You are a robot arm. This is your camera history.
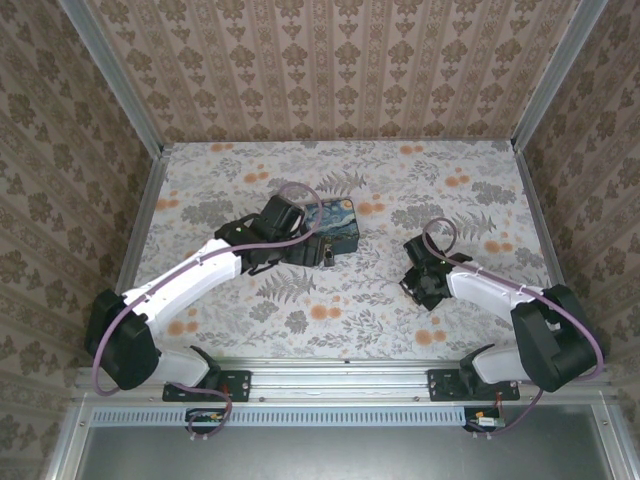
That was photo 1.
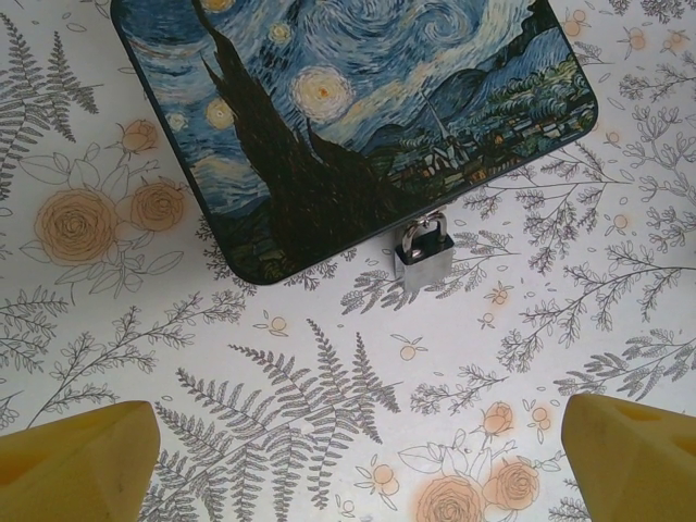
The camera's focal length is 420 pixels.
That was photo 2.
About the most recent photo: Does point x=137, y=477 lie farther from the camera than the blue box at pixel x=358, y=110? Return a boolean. false
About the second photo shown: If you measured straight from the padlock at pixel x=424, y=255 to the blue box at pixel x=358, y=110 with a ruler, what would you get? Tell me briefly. It comes to 8.2cm.
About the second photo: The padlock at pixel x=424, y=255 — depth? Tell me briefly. That's 21.5cm.
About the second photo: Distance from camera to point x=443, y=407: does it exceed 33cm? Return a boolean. false
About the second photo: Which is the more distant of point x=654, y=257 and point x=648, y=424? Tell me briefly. point x=654, y=257
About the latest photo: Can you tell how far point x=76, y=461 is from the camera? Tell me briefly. Close to 6.9cm.
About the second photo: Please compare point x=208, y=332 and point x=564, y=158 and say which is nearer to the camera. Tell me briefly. It's point x=208, y=332.
